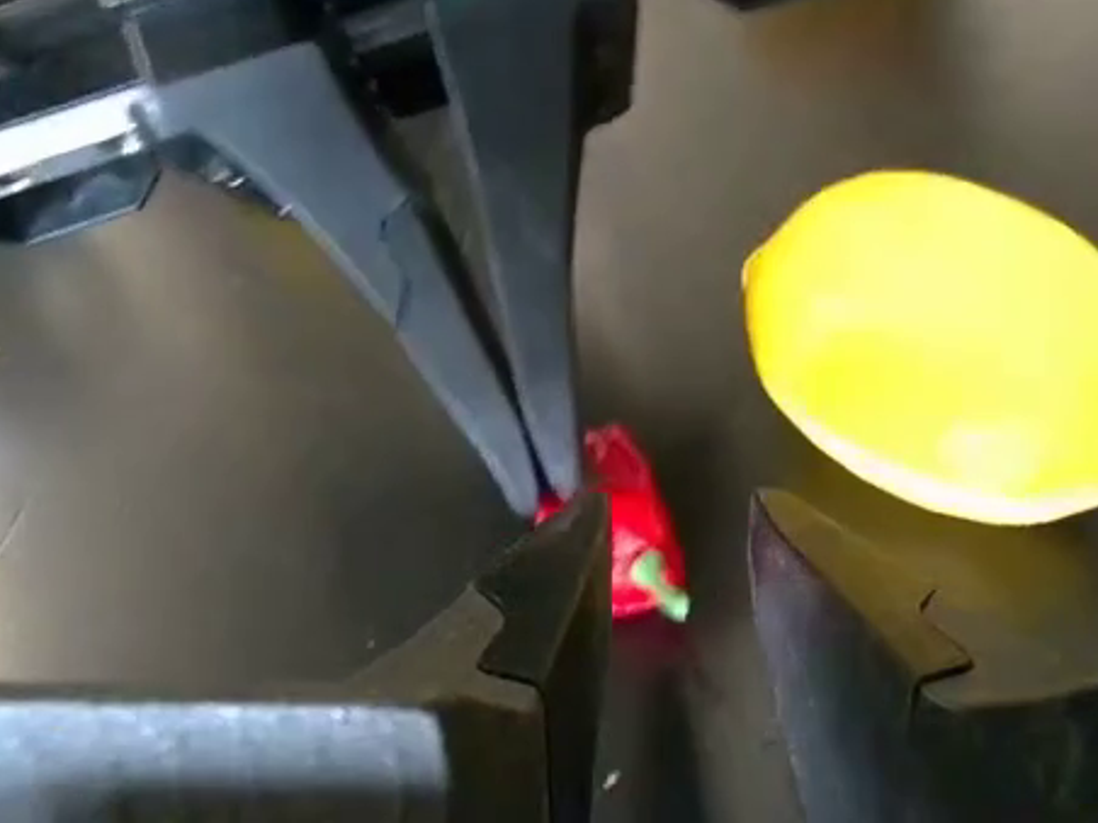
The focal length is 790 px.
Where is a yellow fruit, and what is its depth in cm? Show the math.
Position in the image: (965, 353)
Endpoints: (857, 472), (1087, 241)
Apparent span = sqrt((1087 - 857)^2 + (472 - 241)^2) = 326 px
Actual span: about 4.6 cm
Distance = focal length * actual span / apparent span = 790 * 4.6 / 326 = 11.1 cm
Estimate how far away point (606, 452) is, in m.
0.142
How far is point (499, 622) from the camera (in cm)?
6.7
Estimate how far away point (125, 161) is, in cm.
15.6
